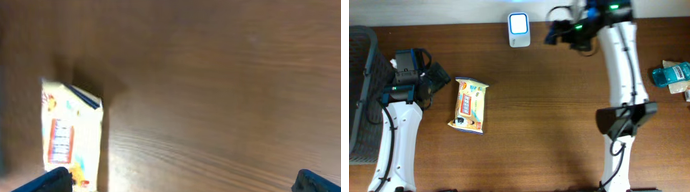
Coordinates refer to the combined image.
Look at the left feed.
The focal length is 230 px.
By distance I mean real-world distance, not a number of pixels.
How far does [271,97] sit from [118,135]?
26.3 cm

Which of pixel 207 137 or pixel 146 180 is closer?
pixel 207 137

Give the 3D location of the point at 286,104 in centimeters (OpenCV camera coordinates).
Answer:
(14.6, 1.0, 28.3)

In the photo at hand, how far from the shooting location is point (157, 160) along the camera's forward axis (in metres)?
0.39

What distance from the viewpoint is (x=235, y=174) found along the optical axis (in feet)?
1.07

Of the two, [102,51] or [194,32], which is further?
[102,51]

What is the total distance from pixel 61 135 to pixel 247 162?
12.83 inches

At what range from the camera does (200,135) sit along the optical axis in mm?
345

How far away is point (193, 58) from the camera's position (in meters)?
0.33

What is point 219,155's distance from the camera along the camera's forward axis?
0.33 m

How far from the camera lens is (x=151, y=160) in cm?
39.1

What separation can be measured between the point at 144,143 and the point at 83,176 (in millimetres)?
142

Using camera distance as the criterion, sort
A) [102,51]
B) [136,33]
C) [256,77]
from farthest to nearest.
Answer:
[102,51]
[136,33]
[256,77]

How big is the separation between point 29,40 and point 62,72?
11.9 centimetres

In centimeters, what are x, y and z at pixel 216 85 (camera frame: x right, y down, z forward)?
(6.5, -1.6, 32.3)

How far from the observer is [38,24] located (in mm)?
484

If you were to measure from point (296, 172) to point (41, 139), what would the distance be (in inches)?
19.84

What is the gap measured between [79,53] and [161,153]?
0.785ft

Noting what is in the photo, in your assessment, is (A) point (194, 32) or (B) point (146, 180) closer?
(A) point (194, 32)

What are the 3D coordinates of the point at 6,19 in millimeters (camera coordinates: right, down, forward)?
(-364, -170, 532)

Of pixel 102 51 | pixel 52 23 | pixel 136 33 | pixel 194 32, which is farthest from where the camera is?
pixel 52 23

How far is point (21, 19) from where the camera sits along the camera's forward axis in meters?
0.51

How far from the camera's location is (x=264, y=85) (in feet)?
0.96
